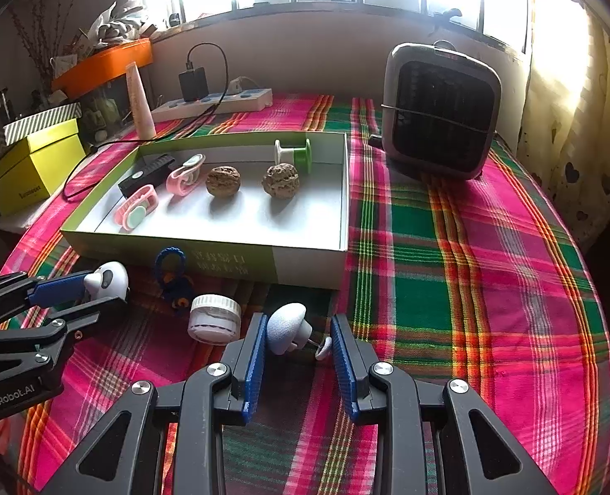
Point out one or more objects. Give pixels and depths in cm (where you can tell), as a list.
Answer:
- power strip [208,100]: 39.0 cm
- white-lidded jar [214,319]: 11.2 cm
- cream tube [141,103]: 30.2 cm
- yellow box [33,165]
- grey fan heater [440,111]: 18.6 cm

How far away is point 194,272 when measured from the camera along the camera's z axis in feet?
0.508

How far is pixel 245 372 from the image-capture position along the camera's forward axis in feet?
0.246

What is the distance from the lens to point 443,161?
0.216 metres

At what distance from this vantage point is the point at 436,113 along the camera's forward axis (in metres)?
0.189

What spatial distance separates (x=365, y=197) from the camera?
21.0 cm

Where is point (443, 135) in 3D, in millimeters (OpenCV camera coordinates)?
(131, -107, 199)

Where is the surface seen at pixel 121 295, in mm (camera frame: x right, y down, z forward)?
(-110, 28, 123)

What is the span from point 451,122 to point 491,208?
0.095 metres

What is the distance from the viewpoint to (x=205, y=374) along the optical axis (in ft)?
0.236

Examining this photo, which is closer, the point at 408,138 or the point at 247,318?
the point at 247,318

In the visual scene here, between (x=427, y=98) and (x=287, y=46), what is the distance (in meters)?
0.410

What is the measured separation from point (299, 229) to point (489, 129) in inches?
8.02

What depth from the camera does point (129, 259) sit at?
0.158 meters

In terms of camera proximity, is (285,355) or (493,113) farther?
(493,113)

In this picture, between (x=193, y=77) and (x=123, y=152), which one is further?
(x=193, y=77)

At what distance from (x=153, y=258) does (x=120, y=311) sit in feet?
0.151

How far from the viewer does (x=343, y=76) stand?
0.454 meters
